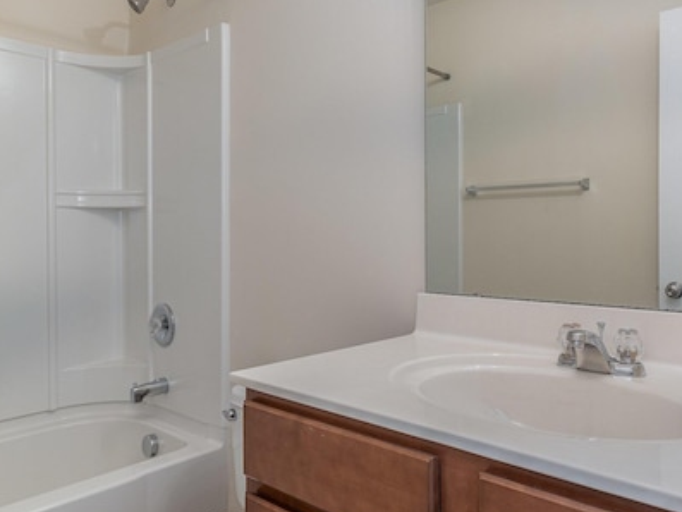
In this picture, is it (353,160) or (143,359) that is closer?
(353,160)

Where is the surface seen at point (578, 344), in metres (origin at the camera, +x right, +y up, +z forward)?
(0.44, -0.17, 1.01)

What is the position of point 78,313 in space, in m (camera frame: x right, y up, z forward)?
(-1.07, -0.23, 2.36)

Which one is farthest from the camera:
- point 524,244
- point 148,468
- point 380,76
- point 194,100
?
point 194,100

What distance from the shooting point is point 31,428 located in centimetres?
219

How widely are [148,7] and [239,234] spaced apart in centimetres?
117

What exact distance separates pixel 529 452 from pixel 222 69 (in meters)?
1.69

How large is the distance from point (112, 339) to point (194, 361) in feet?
1.93

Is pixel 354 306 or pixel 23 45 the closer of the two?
pixel 354 306

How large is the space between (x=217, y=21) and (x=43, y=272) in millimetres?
1191

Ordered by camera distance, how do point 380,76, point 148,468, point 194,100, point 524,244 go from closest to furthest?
point 524,244 → point 380,76 → point 148,468 → point 194,100

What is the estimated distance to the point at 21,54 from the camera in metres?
2.17

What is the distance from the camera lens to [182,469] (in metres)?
1.81

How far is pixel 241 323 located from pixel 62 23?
4.94ft

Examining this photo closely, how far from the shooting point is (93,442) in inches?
90.0

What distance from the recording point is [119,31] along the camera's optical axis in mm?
2509

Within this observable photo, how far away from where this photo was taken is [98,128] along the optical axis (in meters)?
2.41

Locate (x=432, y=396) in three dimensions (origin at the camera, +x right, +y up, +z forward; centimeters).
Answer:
(16, -24, 96)

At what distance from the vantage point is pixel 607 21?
1.11m

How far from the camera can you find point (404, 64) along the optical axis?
1.42 m

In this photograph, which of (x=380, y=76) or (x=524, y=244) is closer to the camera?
(x=524, y=244)

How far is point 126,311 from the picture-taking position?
2463 mm

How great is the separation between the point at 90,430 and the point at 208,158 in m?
1.19
